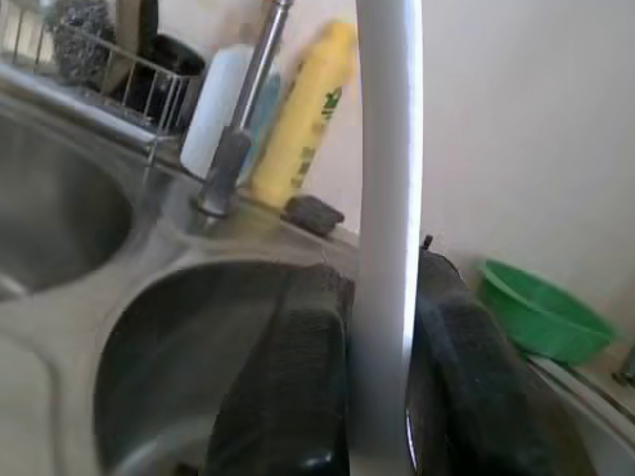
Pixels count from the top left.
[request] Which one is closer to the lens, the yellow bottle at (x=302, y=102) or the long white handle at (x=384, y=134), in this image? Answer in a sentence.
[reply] Of the yellow bottle at (x=302, y=102) and the long white handle at (x=384, y=134), the lower depth value goes to the long white handle.
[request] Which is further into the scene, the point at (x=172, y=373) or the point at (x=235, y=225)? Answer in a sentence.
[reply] Of the point at (x=172, y=373) and the point at (x=235, y=225), the one farther from the camera is the point at (x=235, y=225).
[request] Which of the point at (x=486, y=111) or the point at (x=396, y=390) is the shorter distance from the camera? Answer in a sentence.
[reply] For the point at (x=486, y=111) versus the point at (x=396, y=390), closer to the camera is the point at (x=396, y=390).
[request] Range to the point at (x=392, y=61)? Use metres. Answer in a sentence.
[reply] The depth of the point at (x=392, y=61) is 0.072 m.
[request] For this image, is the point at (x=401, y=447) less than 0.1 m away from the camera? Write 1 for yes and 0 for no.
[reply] 1
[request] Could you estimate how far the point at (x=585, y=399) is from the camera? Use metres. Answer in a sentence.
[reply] The distance between the lens and the point at (x=585, y=399) is 0.438 m.
